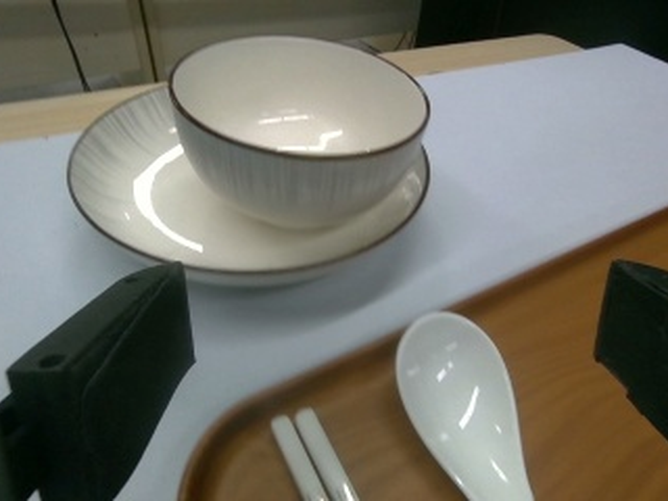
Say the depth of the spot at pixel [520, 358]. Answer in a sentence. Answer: It's 7.5 inches away.
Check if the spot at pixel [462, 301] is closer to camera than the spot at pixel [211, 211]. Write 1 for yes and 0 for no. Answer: 1
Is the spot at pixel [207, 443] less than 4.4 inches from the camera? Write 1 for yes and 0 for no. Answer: 0
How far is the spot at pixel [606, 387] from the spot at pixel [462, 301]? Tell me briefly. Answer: Somewhere around 2.7 inches.
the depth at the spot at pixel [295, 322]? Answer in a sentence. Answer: Its depth is about 7.9 inches.
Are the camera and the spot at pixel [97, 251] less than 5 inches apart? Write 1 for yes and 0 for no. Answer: 0
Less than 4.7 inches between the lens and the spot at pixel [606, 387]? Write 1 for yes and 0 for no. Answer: 0
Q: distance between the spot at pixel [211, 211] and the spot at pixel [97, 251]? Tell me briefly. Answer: Roughly 2.3 inches in a straight line.
